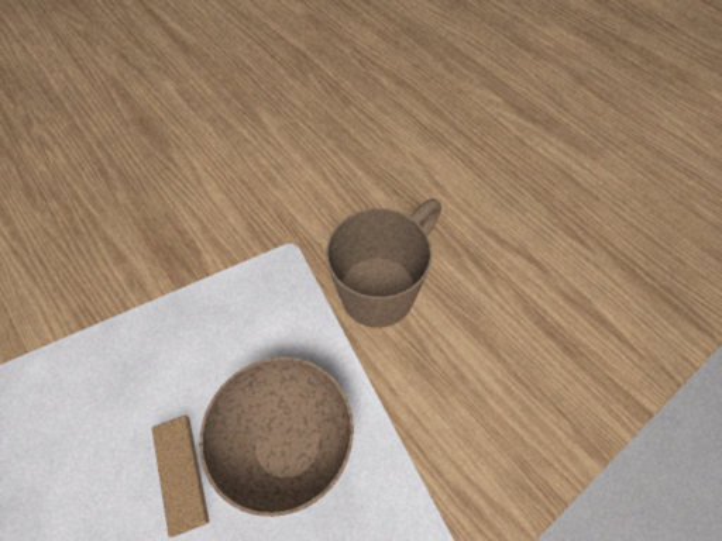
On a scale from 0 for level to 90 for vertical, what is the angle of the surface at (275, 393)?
approximately 53°
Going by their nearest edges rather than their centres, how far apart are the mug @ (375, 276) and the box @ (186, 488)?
approximately 13.4 cm
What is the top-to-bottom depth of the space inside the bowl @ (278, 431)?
approximately 4.3 cm
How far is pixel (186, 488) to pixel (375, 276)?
approximately 19.8 cm
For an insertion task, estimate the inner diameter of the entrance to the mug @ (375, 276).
approximately 7.0 cm
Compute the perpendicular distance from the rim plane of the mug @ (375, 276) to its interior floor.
approximately 5.8 cm
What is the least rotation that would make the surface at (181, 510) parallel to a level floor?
approximately 0°
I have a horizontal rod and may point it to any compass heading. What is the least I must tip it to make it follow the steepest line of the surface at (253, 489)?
approximately 56°
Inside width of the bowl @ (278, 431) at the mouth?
approximately 8.8 cm
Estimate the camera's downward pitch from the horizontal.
approximately 61°
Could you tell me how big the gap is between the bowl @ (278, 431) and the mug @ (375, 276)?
approximately 5.1 cm
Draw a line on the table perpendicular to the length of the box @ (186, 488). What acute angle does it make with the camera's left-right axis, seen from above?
approximately 19°
